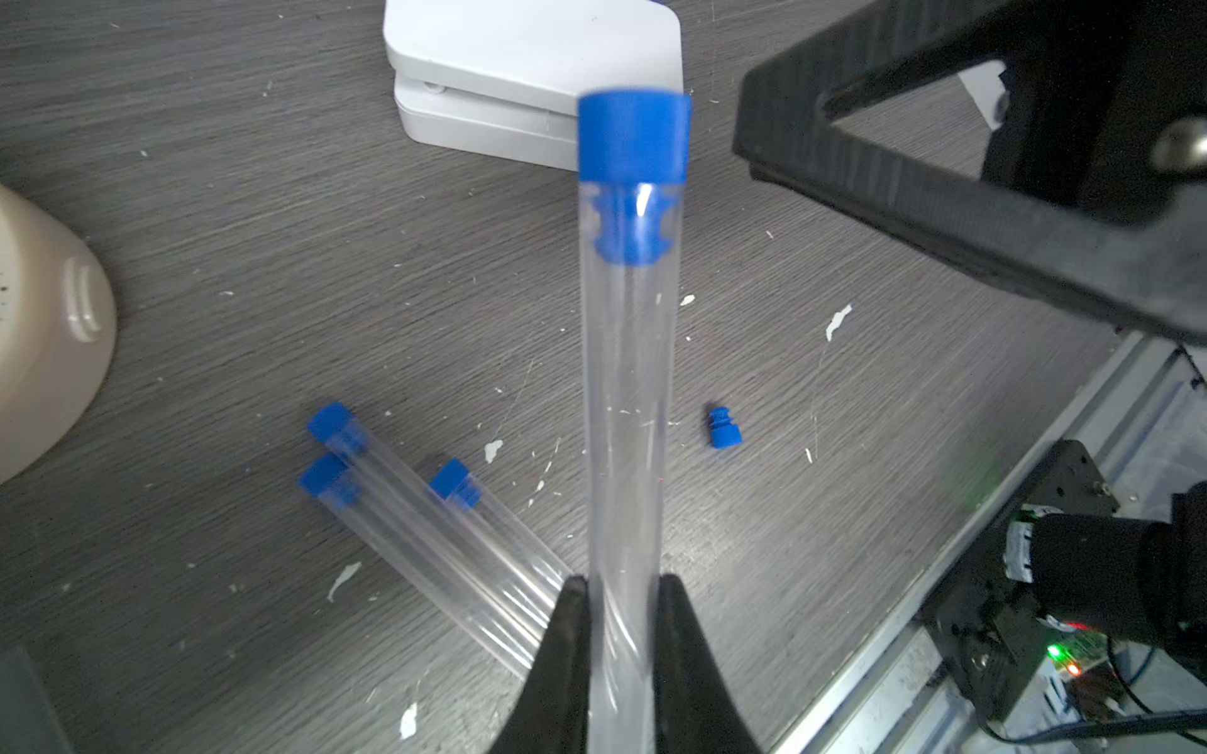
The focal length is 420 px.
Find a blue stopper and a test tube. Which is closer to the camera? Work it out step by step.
Blue stopper: pixel (324, 480), depth ≈ 17.0 cm
Test tube: pixel (634, 124), depth ≈ 6.1 cm
Depths: 6.1 < 17.0
Answer: test tube
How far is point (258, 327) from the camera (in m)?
0.185
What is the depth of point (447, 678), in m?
0.179
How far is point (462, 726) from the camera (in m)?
0.177
